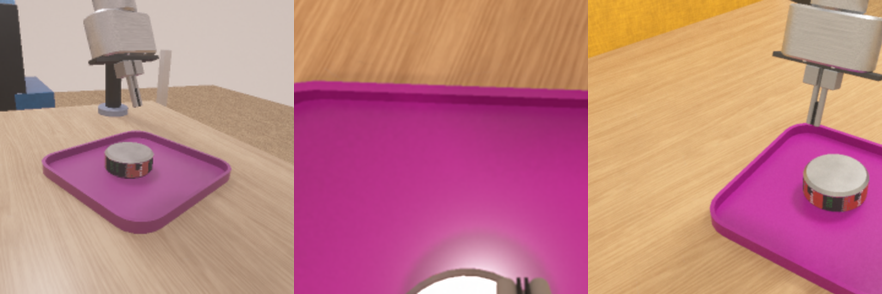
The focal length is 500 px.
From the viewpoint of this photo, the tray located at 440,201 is 0.290m away.
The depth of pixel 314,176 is 0.301m.
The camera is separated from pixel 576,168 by 0.287m.
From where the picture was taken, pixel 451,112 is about 0.303m away.
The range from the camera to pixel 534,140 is 0.294m.
